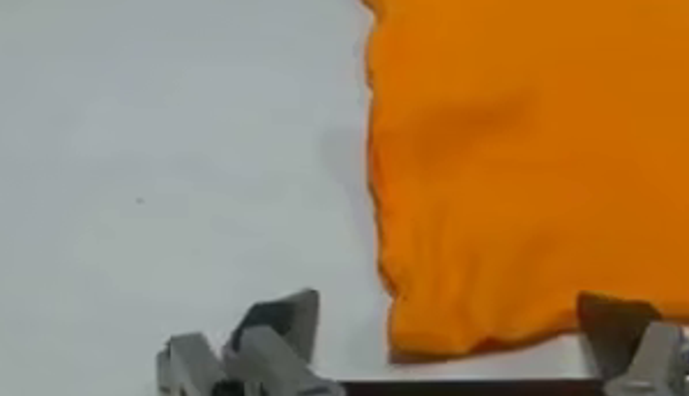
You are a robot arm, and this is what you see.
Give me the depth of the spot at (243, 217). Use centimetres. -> 27.5 cm
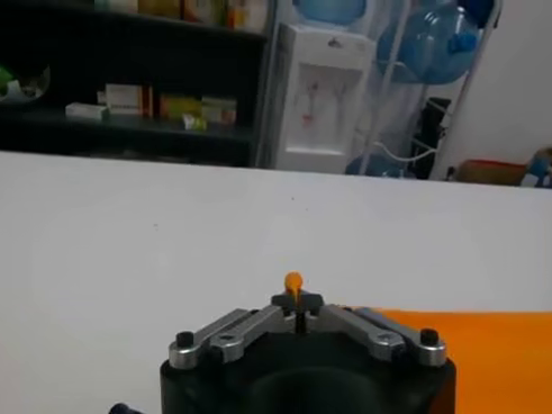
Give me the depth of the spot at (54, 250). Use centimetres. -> 25.9 cm
